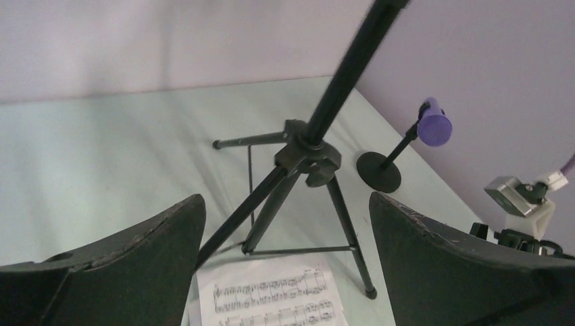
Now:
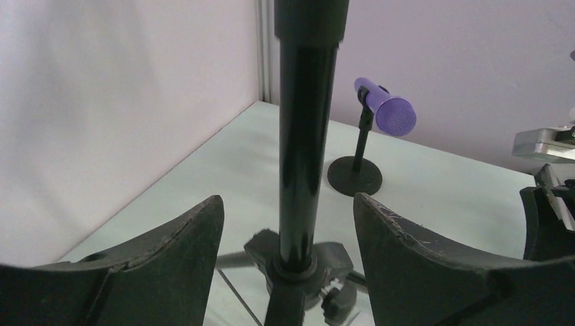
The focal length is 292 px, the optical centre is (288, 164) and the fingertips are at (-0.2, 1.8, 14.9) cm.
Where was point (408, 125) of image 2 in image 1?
[440, 139]
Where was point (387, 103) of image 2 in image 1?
[434, 117]
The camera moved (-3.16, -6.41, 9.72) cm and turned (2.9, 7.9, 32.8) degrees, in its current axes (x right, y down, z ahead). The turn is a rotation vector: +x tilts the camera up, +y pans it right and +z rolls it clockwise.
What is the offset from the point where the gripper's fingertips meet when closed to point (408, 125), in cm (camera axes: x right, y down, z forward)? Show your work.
Same point in image 1: (440, 139)
Lens distortion: small
Corrected for the turn = (440, 139) rotated by (-2.9, -7.9, -32.8) degrees = (362, 91)
Disparity in x = 362 − 408 = -46 px
Pixels from centre = 362 − 288 = 74 px
Depth = (focal length × move right − pixels from centre × move ahead) / disparity = (292 × (-3.16) − 74 × 9.72) / (-46) = (-922.72 − 719.28) / (-46) = -1642 / (-46) = 35.7 cm
Right of the camera = (x − centre x) × depth / focal length = (408 − 288) × 35.7 / 292 = 14.7 cm
Down from the camera = (y − centre y) × depth / focal length = (125 − 164) × 35.7 / 292 = -4.8 cm
Offset = (right, down, depth) − fingertips = (14.7, -4.8, 35.7) − (-0.2, 1.8, 14.9) = (14.9, -6.6, 20.8) cm
Between the fingers? no
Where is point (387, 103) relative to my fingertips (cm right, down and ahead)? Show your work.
Same point in image 1: (434, 117)
Lens distortion: small
Corrected for the turn = (434, 117) rotated by (-2.9, -7.9, -32.8) degrees = (346, 77)
Disparity in x = 346 − 387 = -41 px
Pixels from centre = 346 − 288 = 58 px
Depth = (focal length × move right − pixels from centre × move ahead) / disparity = (292 × (-3.16) − 58 × 9.72) / (-41) = (-922.72 − 563.76) / (-41) = -1486.48 / (-41) = 36.3 cm
Right of the camera = (x − centre x) × depth / focal length = (387 − 288) × 36.3 / 292 = 12.3 cm
Down from the camera = (y − centre y) × depth / focal length = (103 − 164) × 36.3 / 292 = -7.6 cm
Offset = (right, down, depth) − fingertips = (12.3, -7.6, 36.3) − (-0.2, 1.8, 14.9) = (12.5, -9.4, 21.4) cm
Between the fingers? no
